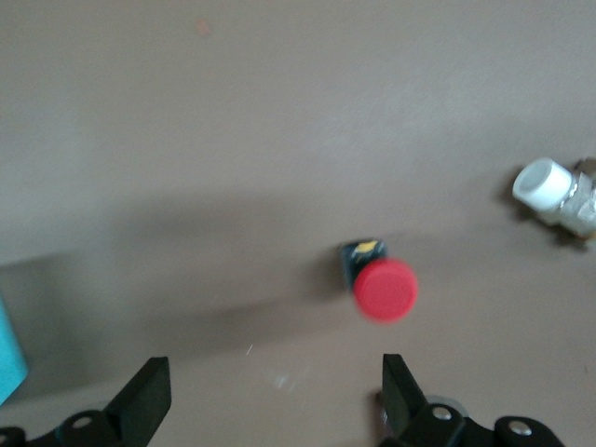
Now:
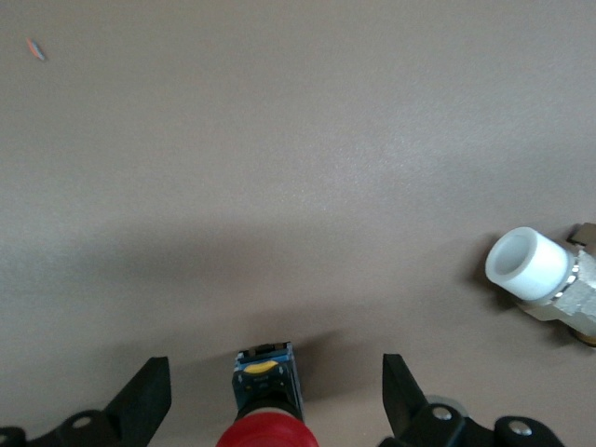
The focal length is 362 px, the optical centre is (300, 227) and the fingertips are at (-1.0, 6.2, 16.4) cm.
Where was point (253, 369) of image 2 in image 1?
[362, 247]
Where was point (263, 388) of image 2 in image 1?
[368, 259]
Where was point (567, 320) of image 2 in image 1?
[567, 225]
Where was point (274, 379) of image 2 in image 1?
[374, 254]
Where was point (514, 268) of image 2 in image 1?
[532, 188]
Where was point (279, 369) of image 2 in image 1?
[378, 247]
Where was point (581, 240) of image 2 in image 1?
[583, 168]
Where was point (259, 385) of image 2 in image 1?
[365, 258]
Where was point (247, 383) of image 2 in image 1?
[357, 258]
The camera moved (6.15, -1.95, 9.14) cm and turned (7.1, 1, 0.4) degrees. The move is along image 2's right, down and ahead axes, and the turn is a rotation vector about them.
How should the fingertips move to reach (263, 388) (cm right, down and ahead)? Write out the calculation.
Same point in image 1: (368, 259)
Lens distortion: small
Corrected for the turn = (368, 259) rotated by (-7.1, -1, -0.4) degrees = (363, 304)
Shift in x = 363 - 263 = 100 px
Pixels from centre = 363 - 300 = 63 px
Depth = (focal length × move right - pixels from centre × move ahead) / shift = (362 × 6.15 - 63 × 9.14) / 100 = (2226.3 - 575.82) / 100 = 1650.48 / 100 = 16.5 cm
Right of the camera = (x - centre x) × depth / focal length = (263 - 300) × 16.5 / 362 = -1.7 cm
Down from the camera = (y - centre y) × depth / focal length = (388 - 227) × 16.5 / 362 = 7.3 cm
From the fingertips = (right, down, depth) - fingertips = (-1.7, 7.3, 16.5) - (-1.0, 6.2, 16.4) = (-0.7, 1.1, 0.1) cm
Between the fingers? maybe
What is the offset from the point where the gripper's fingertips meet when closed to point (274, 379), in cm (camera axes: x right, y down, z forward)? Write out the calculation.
Same point in image 1: (374, 254)
Lens distortion: small
Corrected for the turn = (374, 254) rotated by (-7.1, -1, -0.4) degrees = (369, 299)
Shift in x = 369 - 274 = 95 px
Pixels from centre = 369 - 300 = 69 px
Depth = (focal length × move right - pixels from centre × move ahead) / shift = (362 × 6.15 - 69 × 9.14) / 95 = (2226.3 - 630.66) / 95 = 1595.64 / 95 = 16.8 cm
Right of the camera = (x - centre x) × depth / focal length = (274 - 300) × 16.8 / 362 = -1.2 cm
Down from the camera = (y - centre y) × depth / focal length = (379 - 227) × 16.8 / 362 = 7.1 cm
From the fingertips = (right, down, depth) - fingertips = (-1.2, 7.1, 16.8) - (-1.0, 6.2, 16.4) = (-0.2, 0.9, 0.4) cm
Between the fingers? yes
